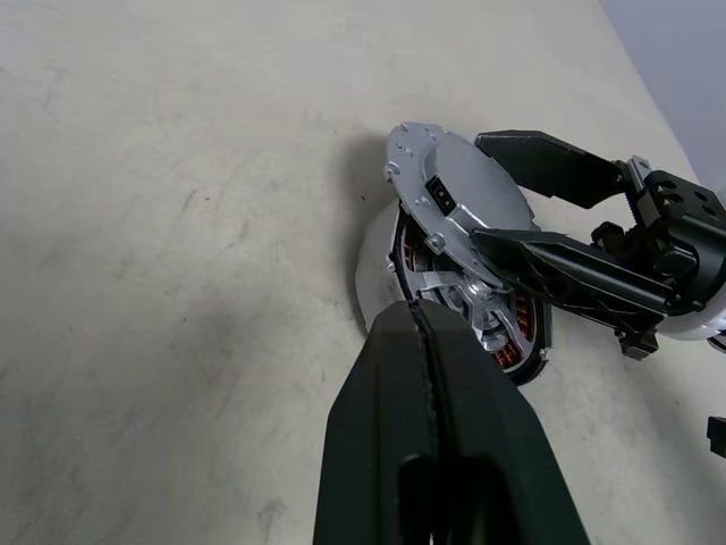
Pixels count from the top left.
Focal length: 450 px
Quick one: depth of the point at (128,107) in mm? -> 167
Along the viewing direction, how far away is the point at (128,165) in mm? -> 157
What's the depth of the point at (273,260) in this frame in mm? -> 174
How far off is the point at (82,165) from whoever took this picture in mm? -> 148
